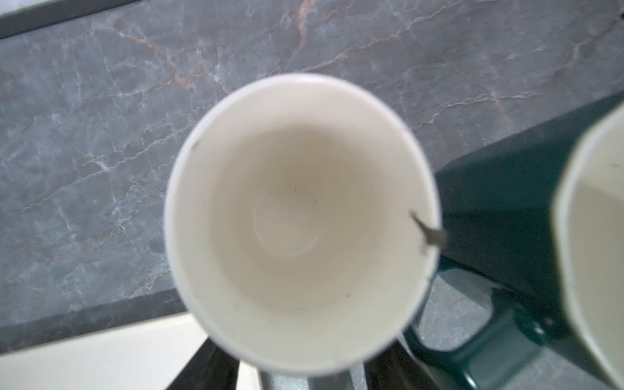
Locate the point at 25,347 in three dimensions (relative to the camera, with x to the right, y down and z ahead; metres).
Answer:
(-0.217, 0.108, 0.163)

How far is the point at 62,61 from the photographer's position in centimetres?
17.4

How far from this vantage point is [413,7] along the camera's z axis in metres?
0.181

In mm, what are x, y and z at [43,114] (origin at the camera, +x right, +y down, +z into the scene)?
(-215, -60, 172)

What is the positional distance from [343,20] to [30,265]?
299 millimetres

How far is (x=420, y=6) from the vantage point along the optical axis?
18.2 cm

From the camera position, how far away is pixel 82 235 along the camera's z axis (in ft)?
0.551

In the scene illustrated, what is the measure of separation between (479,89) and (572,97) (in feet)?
0.220

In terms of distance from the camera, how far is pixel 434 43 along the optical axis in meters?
0.180

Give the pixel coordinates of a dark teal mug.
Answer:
[506,209]

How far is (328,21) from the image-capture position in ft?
0.589

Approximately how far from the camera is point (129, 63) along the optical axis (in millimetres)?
175

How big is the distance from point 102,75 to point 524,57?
0.326m

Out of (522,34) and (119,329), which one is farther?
(522,34)

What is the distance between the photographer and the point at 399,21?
0.181m

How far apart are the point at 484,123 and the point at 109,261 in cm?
29.8

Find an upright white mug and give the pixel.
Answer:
(298, 219)
